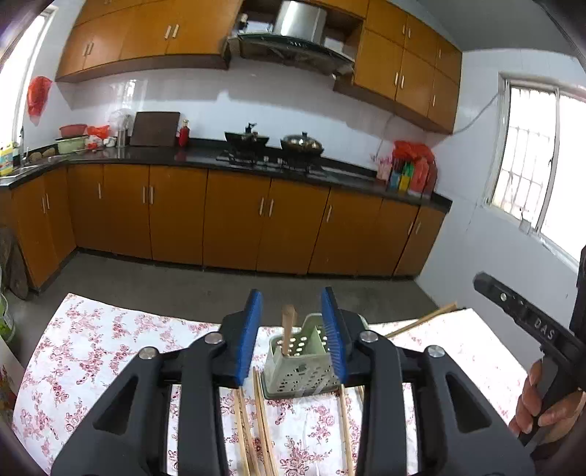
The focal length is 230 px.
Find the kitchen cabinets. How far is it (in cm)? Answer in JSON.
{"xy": [234, 227], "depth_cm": 137.3}
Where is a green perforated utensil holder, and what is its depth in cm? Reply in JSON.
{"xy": [304, 370], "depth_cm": 24.6}
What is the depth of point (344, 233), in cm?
154.0
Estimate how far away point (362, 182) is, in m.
1.602
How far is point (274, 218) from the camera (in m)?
1.394
